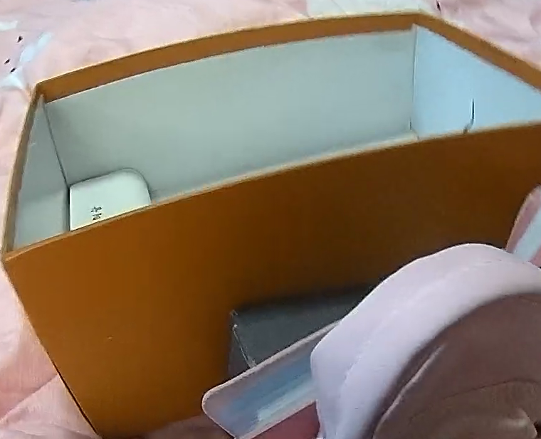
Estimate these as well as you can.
Is the point at (167,75) further back in the scene than the point at (436,4)? (Y/N)
Answer: N.
What's the length of the vector from the point at (436,4) to the point at (287,62)?
Answer: 0.445m.
How far back from the lens is the point at (523,284)?
Answer: 0.109m.
Compared with the point at (72,376), is the point at (287,62) farther from the camera? (Y/N)
Answer: Y.
Camera-to-point at (366,270) range?
Answer: 0.233m.
how far away is the point at (234,185) from the camera in this shot
Answer: 0.190m.
need distance the point at (366,270) to the point at (523,284)
Answer: 0.125m.
